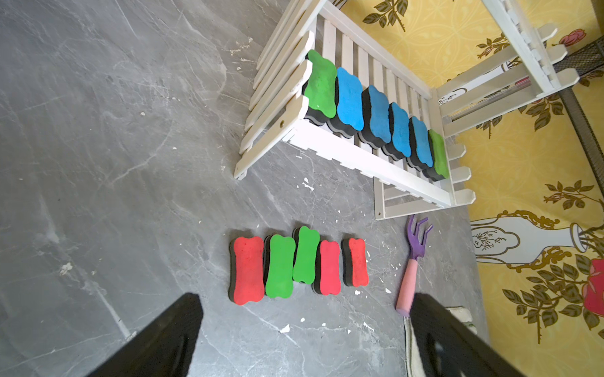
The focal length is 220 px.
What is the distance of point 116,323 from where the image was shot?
0.215m

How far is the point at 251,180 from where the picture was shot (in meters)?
0.323

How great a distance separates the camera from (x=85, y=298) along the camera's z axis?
0.207 meters

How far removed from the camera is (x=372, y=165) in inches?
9.98

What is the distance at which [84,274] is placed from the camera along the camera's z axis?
21.0cm

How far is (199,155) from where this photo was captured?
0.955 feet

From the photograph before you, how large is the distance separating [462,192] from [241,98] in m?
0.361

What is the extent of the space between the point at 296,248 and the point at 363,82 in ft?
0.775

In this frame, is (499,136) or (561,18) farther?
(499,136)

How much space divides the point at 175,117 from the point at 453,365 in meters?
0.329

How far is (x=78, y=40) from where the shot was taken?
246mm

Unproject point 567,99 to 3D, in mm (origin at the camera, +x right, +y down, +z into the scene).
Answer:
(667, -210, 551)

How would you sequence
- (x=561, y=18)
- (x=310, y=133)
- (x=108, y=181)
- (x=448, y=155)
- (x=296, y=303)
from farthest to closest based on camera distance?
(x=561, y=18) → (x=448, y=155) → (x=296, y=303) → (x=108, y=181) → (x=310, y=133)

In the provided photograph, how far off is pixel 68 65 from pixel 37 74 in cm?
2.7

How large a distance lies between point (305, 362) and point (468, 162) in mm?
836

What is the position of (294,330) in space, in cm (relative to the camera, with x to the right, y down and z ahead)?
(-1.0, 17.7, 30.5)

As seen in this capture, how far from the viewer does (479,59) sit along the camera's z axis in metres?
0.645

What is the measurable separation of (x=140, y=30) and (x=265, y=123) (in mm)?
212

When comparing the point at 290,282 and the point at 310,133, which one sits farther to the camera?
the point at 290,282

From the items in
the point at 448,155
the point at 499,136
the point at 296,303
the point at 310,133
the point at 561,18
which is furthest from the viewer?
the point at 499,136

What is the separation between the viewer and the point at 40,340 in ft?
0.618

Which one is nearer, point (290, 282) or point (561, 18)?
point (290, 282)

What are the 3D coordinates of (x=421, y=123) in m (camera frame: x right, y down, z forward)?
(0.179, -0.092, 0.331)
